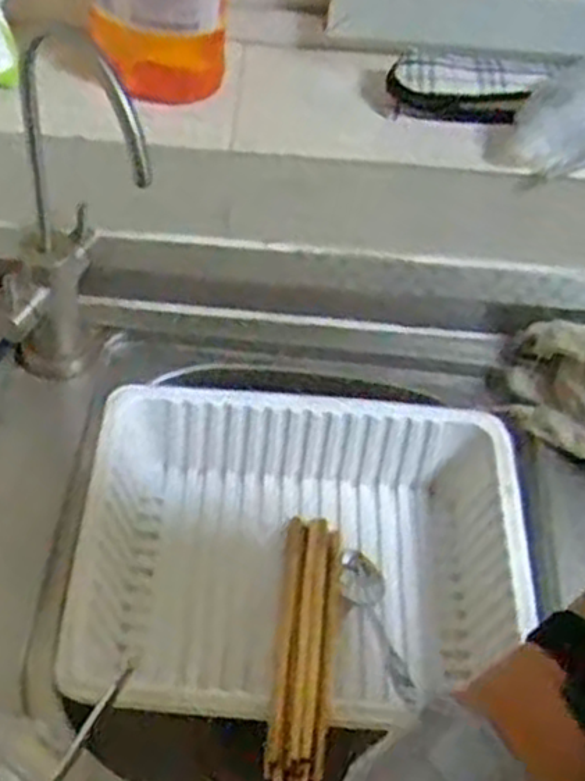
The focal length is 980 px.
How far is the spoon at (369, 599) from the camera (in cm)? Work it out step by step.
Opposite edges: (358, 550), (408, 707)
True span across the view ~ 11.1 cm
Span in pixels = sqrt((408 - 358)**2 + (707 - 550)**2) = 165 px
Depth = focal length * true span / span in pixels = 980 * 11.1 / 165 = 65.9 cm
